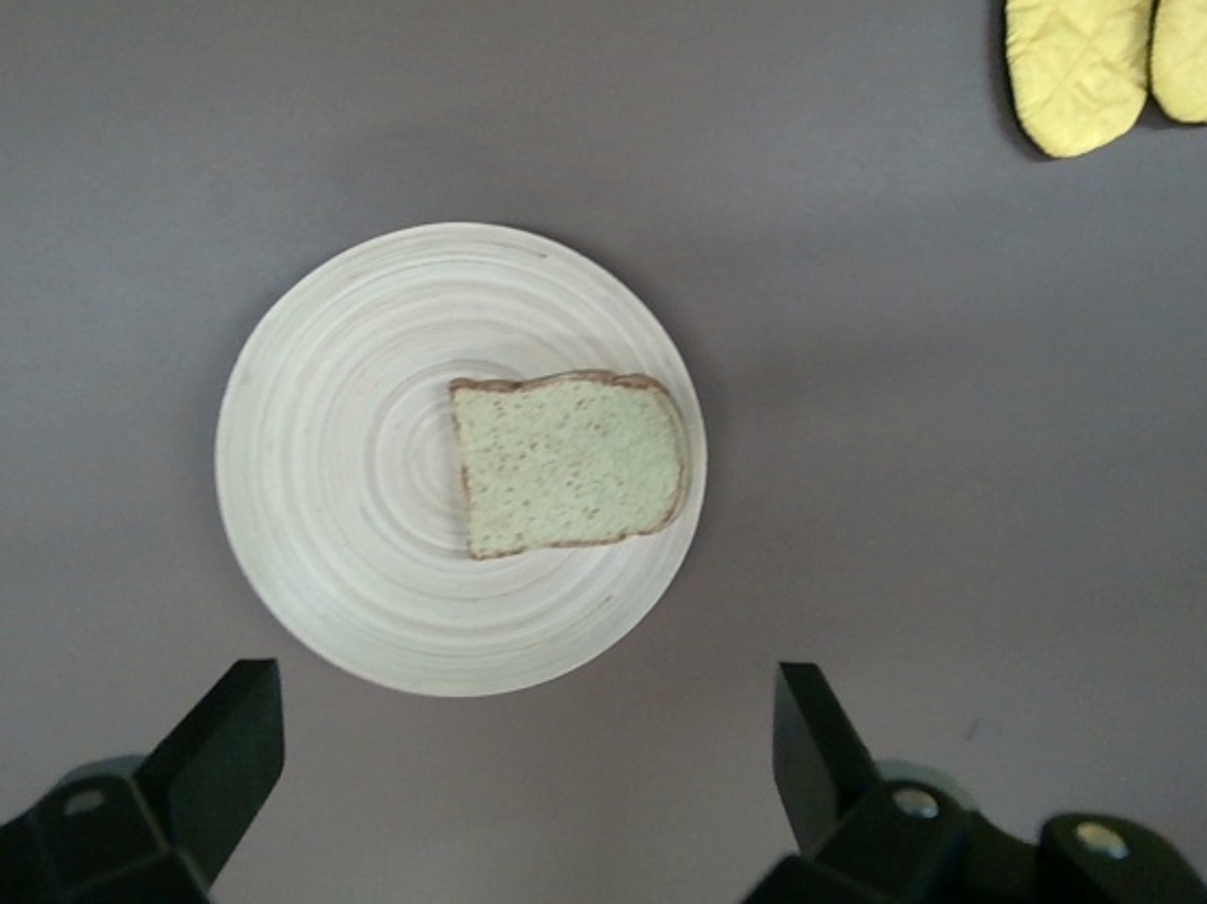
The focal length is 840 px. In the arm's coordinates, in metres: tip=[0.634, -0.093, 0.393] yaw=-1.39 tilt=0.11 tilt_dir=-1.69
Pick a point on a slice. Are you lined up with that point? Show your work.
Slice: pixel (571, 460)
Where the gripper would land: (506, 429)
Gap right in the picture ≈ 0.040 m
Gap up in the picture ≈ -0.021 m
Picture right, in the arm's axes = (cos(yaw), sin(yaw)) = (cos(-1.39), sin(-1.39)) = (0.180, -0.984)
Picture up, in the arm's axes = (-sin(yaw), cos(yaw)) = (0.984, 0.180)
Move = gap right · picture right + gap up · picture up = 0.040 · (0.180, -0.984) + (-0.021) · (0.984, 0.180) = (-0.013, -0.043) m
New position = tip + move = (0.634, -0.093) + (-0.013, -0.043) = (0.621, -0.136) m
Length of the move = √((-0.013)² + (-0.043)²) = 0.045 m
Lined up (within 0.02 m)? 0.045 ≥ 0.02, so no
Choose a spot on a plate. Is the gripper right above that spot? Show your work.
Plate: pixel (337, 460)
Where the gripper would land: (506, 429)
Gap right in the picture ≈ -0.105 m
Gap up in the picture ≈ -0.019 m
Picture right, in the arm's axes = (cos(yaw), sin(yaw)) = (cos(-1.39), sin(-1.39)) = (0.180, -0.984)
Picture up, in the arm's axes = (-sin(yaw), cos(yaw)) = (0.984, 0.180)
Move = gap right · picture right + gap up · picture up = -0.105 · (0.180, -0.984) + (-0.019) · (0.984, 0.180) = (-0.038, 0.100) m
New position = tip + move = (0.634, -0.093) + (-0.038, 0.100) = (0.596, 0.007) m
Length of the move = √((-0.038)² + 0.100²) = 0.107 m
Lined up (within 0.02 m)? 0.107 ≥ 0.02, so no
